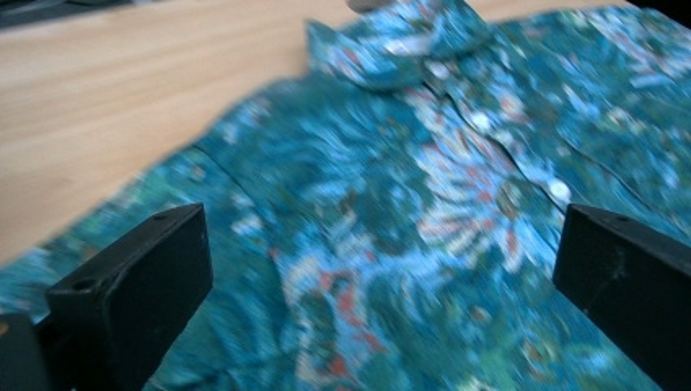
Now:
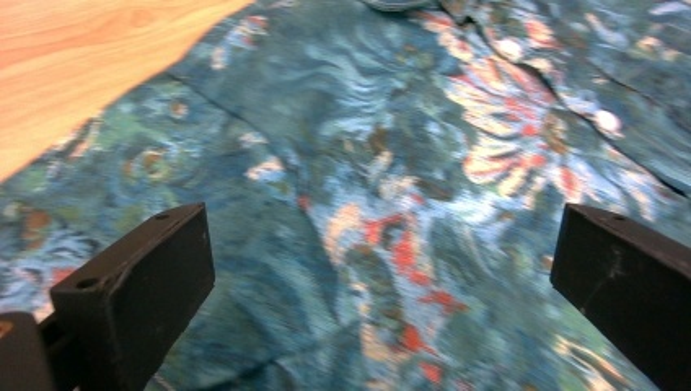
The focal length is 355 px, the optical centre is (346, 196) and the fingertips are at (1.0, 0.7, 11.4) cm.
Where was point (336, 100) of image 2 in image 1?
[318, 168]
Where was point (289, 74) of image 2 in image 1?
[281, 146]
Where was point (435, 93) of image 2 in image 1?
[406, 162]
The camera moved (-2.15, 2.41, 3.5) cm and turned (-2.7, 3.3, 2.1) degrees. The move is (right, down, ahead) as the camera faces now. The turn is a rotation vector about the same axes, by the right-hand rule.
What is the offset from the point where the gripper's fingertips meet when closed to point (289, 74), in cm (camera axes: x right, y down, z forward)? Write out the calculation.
In image 1: (281, 146)
Lens distortion: small
Without the rotation = (281, 146) rotated by (2.7, -3.3, -2.1) degrees = (257, 131)
Shift in y = 131 - 74 = 57 px
Pixels from centre = 131 - 196 = -65 px
Depth = (focal length × move down - pixels from centre × move ahead) / shift = (355 × 2.41 - (-65) × 3.5) / 57 = (855.55 - (-227.5)) / 57 = 1083.05 / 57 = 19.0 cm
Right of the camera = (x - centre x) × depth / focal length = (289 - 346) × 19.0 / 355 = -3.1 cm
Down from the camera = (y - centre y) × depth / focal length = (74 - 196) × 19.0 / 355 = -6.5 cm
From the fingertips = (right, down, depth) - fingertips = (-3.1, -6.5, 19.0) - (1.0, 0.7, 11.4) = (-4.1, -7.2, 7.6) cm
Is that point where the fingertips would close? no
